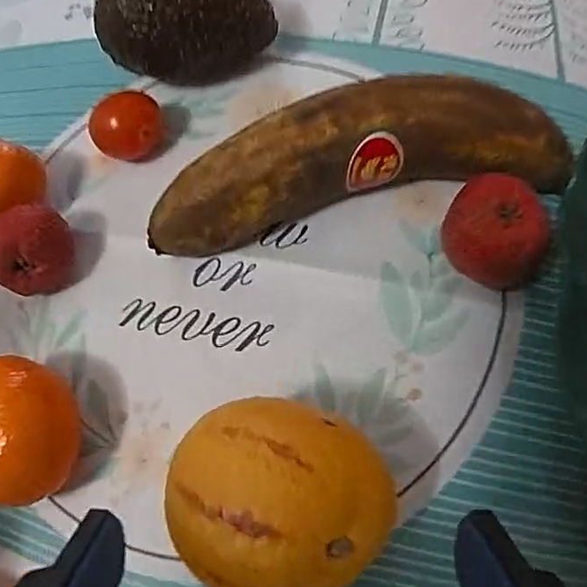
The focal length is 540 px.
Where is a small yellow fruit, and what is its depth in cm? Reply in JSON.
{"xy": [280, 500], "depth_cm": 10.7}
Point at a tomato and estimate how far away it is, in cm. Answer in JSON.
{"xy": [128, 130], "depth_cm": 17.6}
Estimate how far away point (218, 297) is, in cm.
17.5
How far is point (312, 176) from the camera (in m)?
0.156
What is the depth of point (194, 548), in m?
0.113
